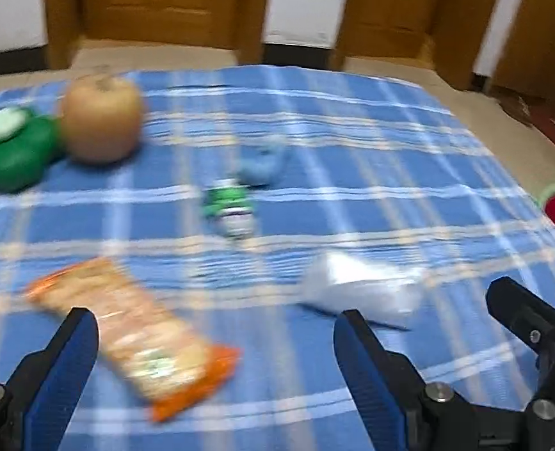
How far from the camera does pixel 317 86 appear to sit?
410 mm

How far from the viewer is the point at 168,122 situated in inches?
12.47

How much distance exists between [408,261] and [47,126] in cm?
27.4

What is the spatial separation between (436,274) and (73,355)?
228 mm

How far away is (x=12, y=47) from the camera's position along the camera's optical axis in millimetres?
1289

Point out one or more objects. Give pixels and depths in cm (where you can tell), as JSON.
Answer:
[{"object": "apple-like fruit", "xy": [100, 120], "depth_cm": 23.3}, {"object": "crumpled clear plastic bag", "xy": [360, 290]}, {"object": "orange snack wrapper", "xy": [134, 334], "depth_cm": 16.1}, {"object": "green flower-shaped container", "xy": [4, 155], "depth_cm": 21.9}, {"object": "small green-and-white crushed packet", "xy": [230, 206], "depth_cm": 23.9}]

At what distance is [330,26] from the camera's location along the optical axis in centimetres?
165.6

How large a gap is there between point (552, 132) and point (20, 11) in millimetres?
3009

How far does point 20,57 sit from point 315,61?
1.371 metres

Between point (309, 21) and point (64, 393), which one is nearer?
point (64, 393)

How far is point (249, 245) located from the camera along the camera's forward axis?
23.8 cm

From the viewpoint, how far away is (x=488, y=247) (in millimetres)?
283

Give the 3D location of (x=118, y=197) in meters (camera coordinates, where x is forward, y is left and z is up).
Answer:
(0.245, 0.105, 0.018)

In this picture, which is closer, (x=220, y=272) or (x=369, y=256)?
(x=220, y=272)

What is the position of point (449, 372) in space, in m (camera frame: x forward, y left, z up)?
(0.200, -0.101, -0.084)

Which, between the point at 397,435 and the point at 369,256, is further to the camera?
the point at 369,256

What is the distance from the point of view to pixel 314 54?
1753 mm

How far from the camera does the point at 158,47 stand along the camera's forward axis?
172.3cm
